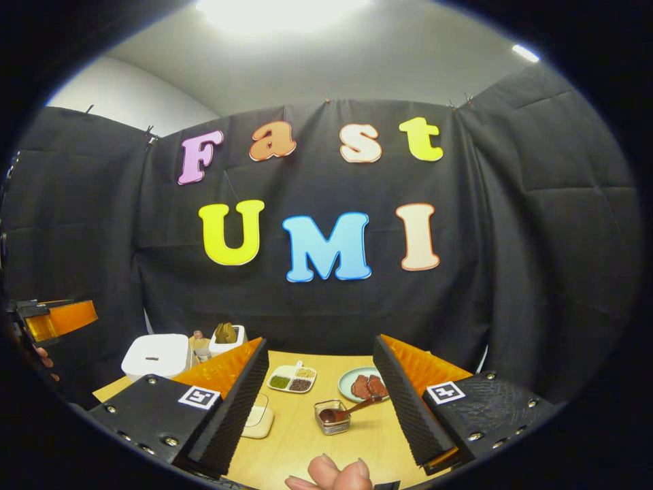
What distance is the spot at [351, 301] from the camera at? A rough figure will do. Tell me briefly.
87 cm from the camera.
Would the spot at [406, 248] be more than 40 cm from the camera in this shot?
Yes.
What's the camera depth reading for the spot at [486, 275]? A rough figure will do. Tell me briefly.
78 cm, roughly.
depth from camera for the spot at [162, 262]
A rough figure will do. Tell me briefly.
Maybe 87 cm.
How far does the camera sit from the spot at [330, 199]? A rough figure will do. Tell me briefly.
I'd say 88 cm.
